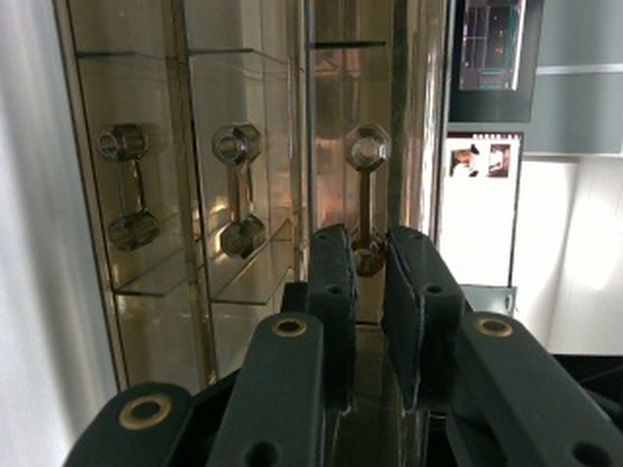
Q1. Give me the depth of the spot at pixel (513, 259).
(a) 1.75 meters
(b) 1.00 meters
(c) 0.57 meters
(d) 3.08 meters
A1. a

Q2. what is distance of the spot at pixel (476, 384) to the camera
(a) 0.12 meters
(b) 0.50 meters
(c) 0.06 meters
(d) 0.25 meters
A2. c

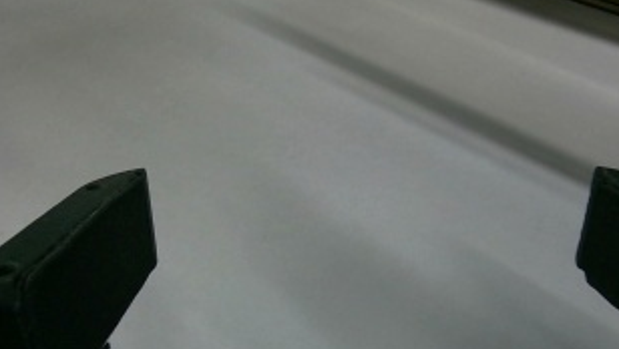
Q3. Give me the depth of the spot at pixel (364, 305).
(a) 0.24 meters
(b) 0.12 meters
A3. b

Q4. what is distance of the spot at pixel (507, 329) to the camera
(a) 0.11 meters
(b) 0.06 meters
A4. a

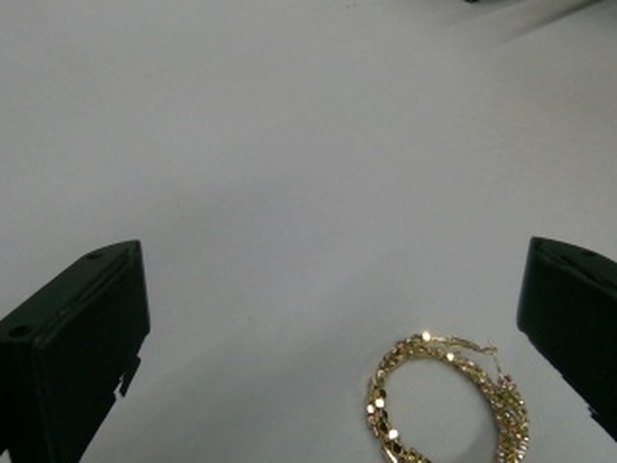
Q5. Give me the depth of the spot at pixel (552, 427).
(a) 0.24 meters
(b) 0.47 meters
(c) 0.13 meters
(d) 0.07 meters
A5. c

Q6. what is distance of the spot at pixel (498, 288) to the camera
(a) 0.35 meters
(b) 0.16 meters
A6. b

